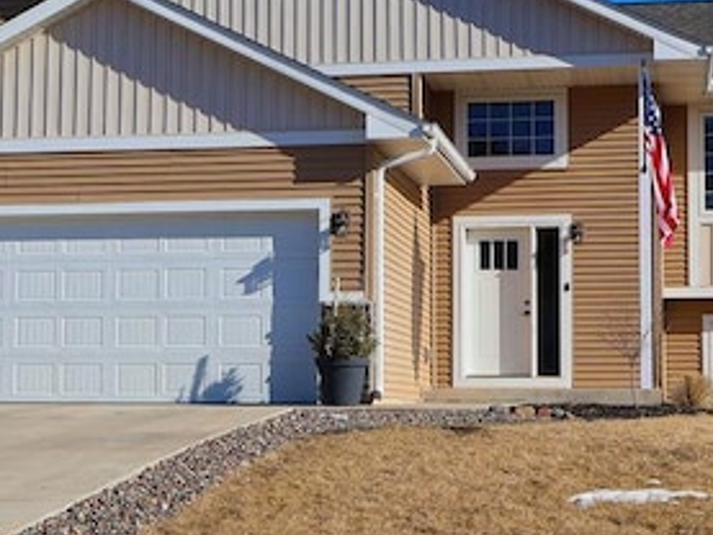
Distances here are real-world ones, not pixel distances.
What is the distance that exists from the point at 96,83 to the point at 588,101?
6774mm

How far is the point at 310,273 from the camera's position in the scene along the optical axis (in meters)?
17.7

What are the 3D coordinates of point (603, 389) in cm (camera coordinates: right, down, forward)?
(322, 159, 2036)

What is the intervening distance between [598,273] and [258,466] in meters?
9.10

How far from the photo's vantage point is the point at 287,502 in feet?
37.7

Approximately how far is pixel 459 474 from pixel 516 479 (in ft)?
1.46

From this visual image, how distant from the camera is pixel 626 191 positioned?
2075 cm

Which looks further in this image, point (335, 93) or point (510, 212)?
point (510, 212)

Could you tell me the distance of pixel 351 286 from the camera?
17.5 m

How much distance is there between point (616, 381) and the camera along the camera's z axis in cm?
2047

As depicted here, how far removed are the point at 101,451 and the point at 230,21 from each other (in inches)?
348

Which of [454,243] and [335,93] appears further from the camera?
[454,243]

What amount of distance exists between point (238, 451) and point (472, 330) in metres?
7.97

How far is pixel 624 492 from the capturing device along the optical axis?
38.4ft

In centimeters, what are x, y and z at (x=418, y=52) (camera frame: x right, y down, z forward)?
(81, -284, 2054)

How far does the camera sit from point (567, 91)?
21.1 metres

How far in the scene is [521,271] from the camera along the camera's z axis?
2114 cm

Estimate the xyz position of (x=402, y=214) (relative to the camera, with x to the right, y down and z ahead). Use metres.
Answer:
(0.57, -0.65, 19.18)

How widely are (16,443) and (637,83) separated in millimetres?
10100

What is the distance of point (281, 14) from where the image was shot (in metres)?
21.1
